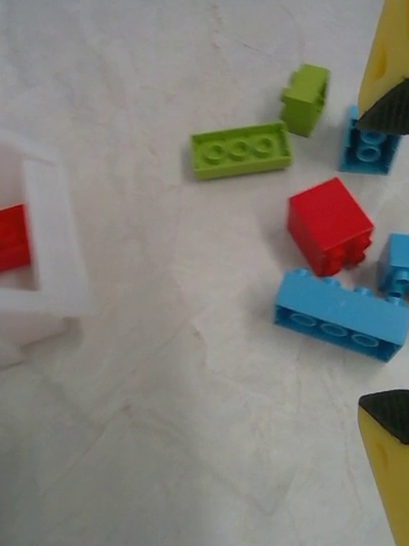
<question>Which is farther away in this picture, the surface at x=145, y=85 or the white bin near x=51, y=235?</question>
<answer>the surface at x=145, y=85</answer>
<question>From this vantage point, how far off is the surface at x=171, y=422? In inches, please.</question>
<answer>approx. 9.2 in</answer>
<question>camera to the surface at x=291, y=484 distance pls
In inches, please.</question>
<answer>approx. 8.4 in</answer>
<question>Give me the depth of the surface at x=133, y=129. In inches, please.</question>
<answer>approx. 12.9 in</answer>
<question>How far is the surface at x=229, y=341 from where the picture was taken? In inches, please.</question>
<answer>approx. 9.8 in</answer>
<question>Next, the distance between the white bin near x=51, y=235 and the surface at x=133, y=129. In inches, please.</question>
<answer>approx. 4.8 in</answer>
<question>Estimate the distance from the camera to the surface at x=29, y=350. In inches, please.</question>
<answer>approx. 10.3 in</answer>
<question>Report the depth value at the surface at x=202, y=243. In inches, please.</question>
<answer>approx. 10.9 in</answer>
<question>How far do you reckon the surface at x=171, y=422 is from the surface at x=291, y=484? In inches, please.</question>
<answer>approx. 2.6 in</answer>
